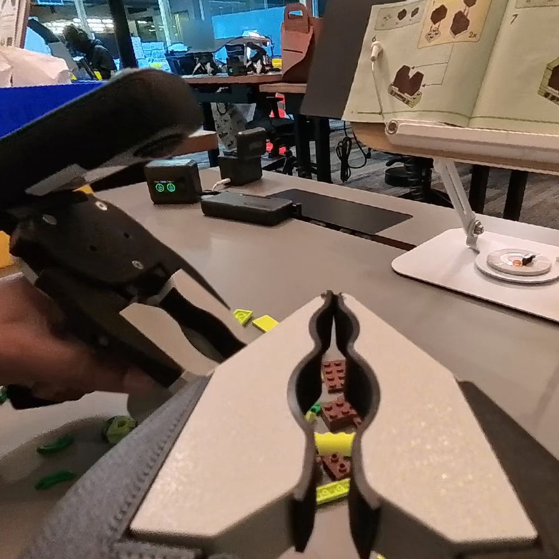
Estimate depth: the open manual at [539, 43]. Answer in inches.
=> 12.2 in
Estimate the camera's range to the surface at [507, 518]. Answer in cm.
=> 5.8 cm
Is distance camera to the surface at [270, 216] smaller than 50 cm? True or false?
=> false
